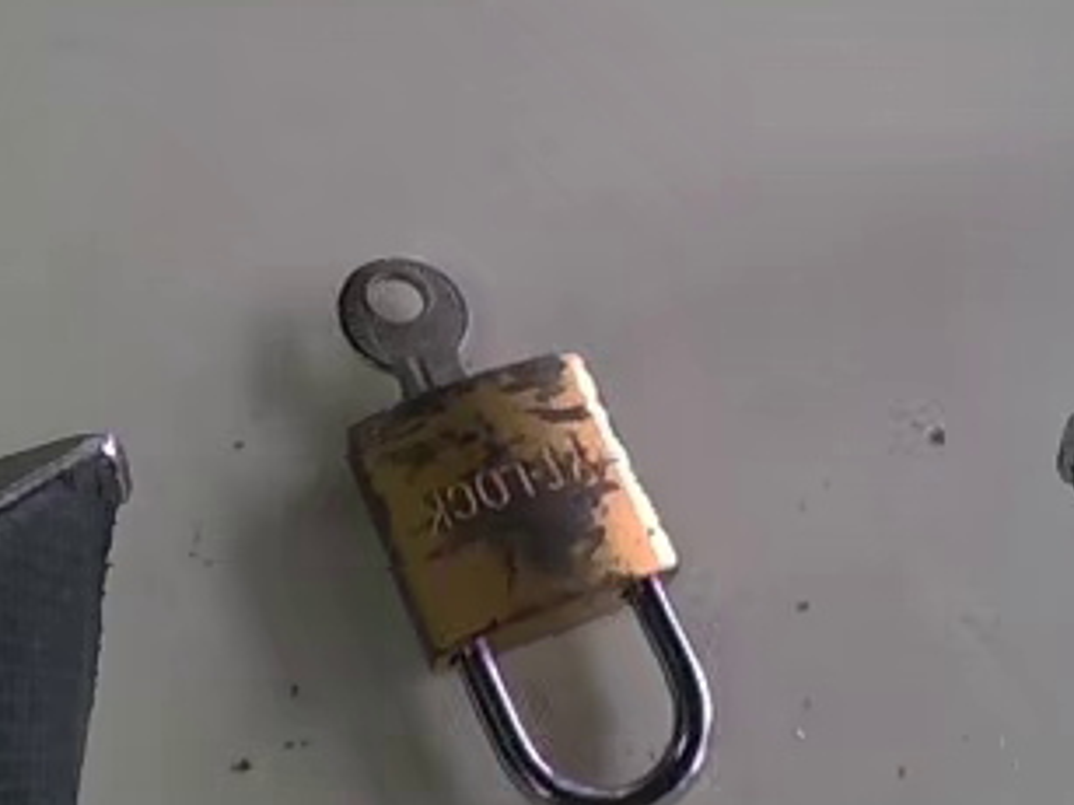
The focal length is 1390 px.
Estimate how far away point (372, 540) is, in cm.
12.5
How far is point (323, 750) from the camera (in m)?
0.11
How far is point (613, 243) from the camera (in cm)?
13.6
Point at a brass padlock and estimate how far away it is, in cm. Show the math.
Location: (509, 505)
Opposite edges: (405, 587), (636, 479)
Span in the image = sqrt((636 - 405)^2 + (587 - 479)^2) = 255 px
Real span: about 2.2 cm
Distance from the camera = focal length * real span / span in the image = 1390 * 2.2 / 255 = 12.0 cm
